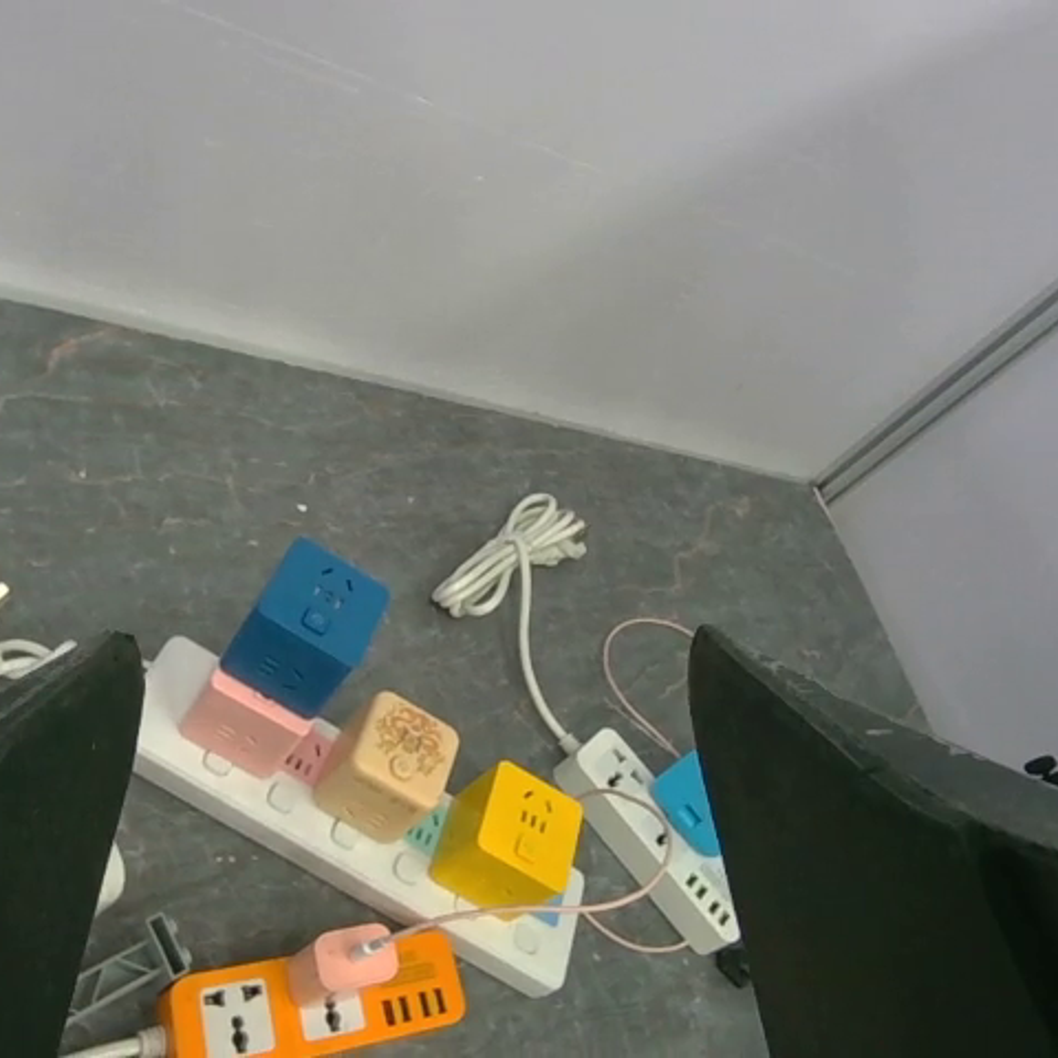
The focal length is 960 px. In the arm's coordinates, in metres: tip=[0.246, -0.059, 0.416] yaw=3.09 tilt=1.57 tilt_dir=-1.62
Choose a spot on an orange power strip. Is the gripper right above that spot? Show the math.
Orange power strip: pixel (234, 1015)
Going straight down, the gripper lands: below the image
Error right in the image: about 0.085 m
Error up in the image: about 0.033 m
Image right, in the arm's axes = (cos(yaw), sin(yaw)) = (cos(3.09), sin(3.09)) = (-0.999, 0.052)
Image up, in the arm's axes = (-sin(yaw), cos(yaw)) = (-0.052, -0.999)
Move = error right * image right + error up * image up = 0.085 * (-0.999, 0.052) + 0.033 * (-0.052, -0.999) = (-0.087, -0.029) m
Goal = tip + move = (0.246, -0.059) + (-0.087, -0.029) = (0.159, -0.088) m
Length of the move = sqrt((-0.087)^2 + (-0.029)^2) = 0.092 m
Lined up (within 0.02 m)? 0.092 >= 0.02, so no
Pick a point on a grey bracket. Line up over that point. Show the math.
Grey bracket: pixel (157, 959)
Going straight down, the gripper lands: below the image
Error right in the image: about 0.045 m
Error up in the image: about 0.055 m
Image right, in the arm's axes = (cos(yaw), sin(yaw)) = (cos(3.09), sin(3.09)) = (-0.999, 0.052)
Image up, in the arm's axes = (-sin(yaw), cos(yaw)) = (-0.052, -0.999)
Move = error right * image right + error up * image up = 0.045 * (-0.999, 0.052) + 0.055 * (-0.052, -0.999) = (-0.048, -0.053) m
Goal = tip + move = (0.246, -0.059) + (-0.048, -0.053) = (0.198, -0.112) m
Length of the move = sqrt((-0.048)^2 + (-0.053)^2) = 0.072 m
Lined up to begin with (within 0.02 m)? 0.072 >= 0.02, so no
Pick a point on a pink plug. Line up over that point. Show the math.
Pink plug: pixel (333, 968)
Going straight down, the gripper lands: below the image
Error right in the image: about 0.120 m
Error up in the image: about 0.049 m
Image right, in the arm's axes = (cos(yaw), sin(yaw)) = (cos(3.09), sin(3.09)) = (-0.999, 0.052)
Image up, in the arm's axes = (-sin(yaw), cos(yaw)) = (-0.052, -0.999)
Move = error right * image right + error up * image up = 0.120 * (-0.999, 0.052) + 0.049 * (-0.052, -0.999) = (-0.122, -0.043) m
Goal = tip + move = (0.246, -0.059) + (-0.122, -0.043) = (0.124, -0.102) m
Length of the move = sqrt((-0.122)^2 + (-0.043)^2) = 0.129 m
Lined up to begin with (within 0.02 m)? 0.129 >= 0.02, so no
